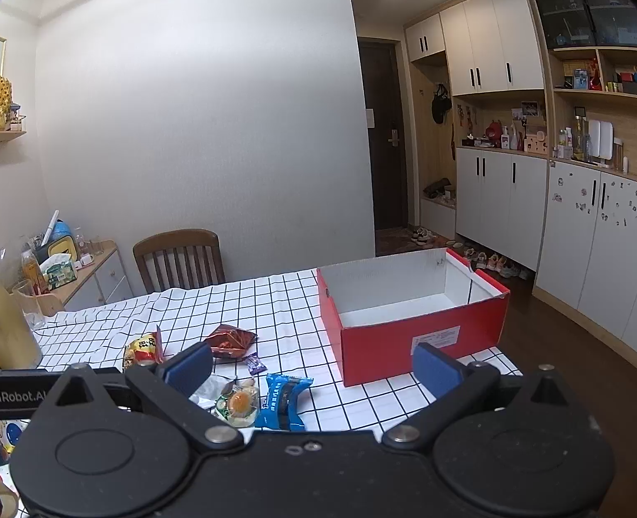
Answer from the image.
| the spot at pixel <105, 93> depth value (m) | 1.000 |
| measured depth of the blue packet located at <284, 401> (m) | 0.369 |
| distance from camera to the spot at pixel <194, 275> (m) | 1.356 |
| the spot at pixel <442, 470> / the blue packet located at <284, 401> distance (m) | 0.363 |
